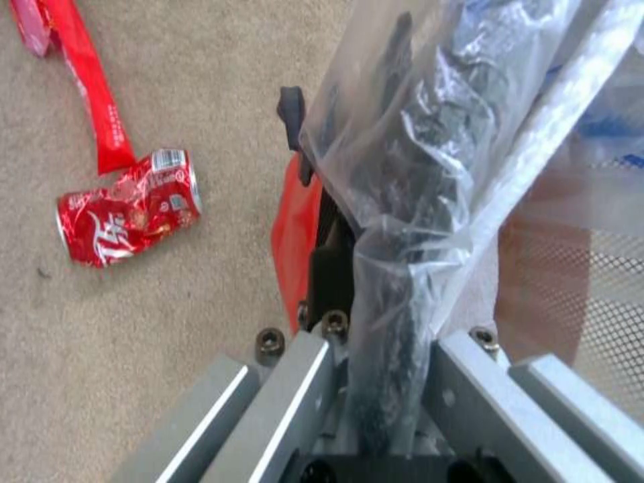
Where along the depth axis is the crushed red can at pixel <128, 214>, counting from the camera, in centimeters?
32.0cm.
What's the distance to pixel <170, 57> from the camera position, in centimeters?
37.0cm.
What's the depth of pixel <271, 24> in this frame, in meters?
0.418m.
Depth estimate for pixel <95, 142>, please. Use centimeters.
34.0cm.
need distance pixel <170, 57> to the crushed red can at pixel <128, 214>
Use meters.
0.147m.
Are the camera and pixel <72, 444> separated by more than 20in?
No.
